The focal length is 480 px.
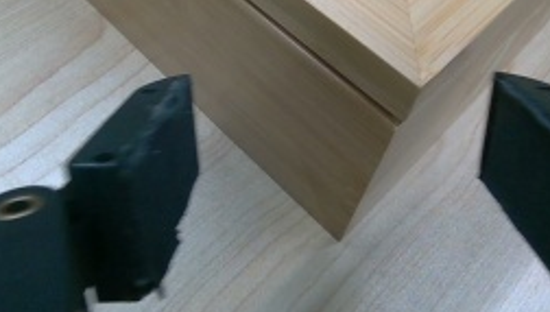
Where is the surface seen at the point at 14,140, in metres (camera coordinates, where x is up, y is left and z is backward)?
(0.005, 0.087, -0.165)

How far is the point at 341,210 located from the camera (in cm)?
13.1

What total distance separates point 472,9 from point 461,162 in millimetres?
87

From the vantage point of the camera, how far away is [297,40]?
9.3 cm

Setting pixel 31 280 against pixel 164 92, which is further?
pixel 164 92

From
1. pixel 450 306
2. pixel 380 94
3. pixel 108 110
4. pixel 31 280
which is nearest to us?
pixel 31 280

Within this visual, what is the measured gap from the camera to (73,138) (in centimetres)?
16.5

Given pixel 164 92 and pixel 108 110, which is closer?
pixel 164 92

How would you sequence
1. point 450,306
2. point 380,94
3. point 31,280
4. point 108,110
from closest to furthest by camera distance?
point 31,280 < point 380,94 < point 450,306 < point 108,110

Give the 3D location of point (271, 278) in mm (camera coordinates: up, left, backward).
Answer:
(-36, 1, -146)

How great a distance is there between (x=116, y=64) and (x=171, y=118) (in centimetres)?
10.0

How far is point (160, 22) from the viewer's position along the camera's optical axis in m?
0.143

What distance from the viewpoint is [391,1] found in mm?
85

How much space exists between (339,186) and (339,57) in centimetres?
4.3

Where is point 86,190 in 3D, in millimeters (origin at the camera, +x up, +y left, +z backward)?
(-5, 29, -75)

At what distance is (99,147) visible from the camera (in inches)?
3.08

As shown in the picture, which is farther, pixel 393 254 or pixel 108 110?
pixel 108 110

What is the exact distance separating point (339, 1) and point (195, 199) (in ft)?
0.300

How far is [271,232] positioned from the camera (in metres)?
0.152

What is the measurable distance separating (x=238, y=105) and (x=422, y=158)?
0.069m

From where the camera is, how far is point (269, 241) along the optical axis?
151 millimetres

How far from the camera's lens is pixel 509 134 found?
88mm
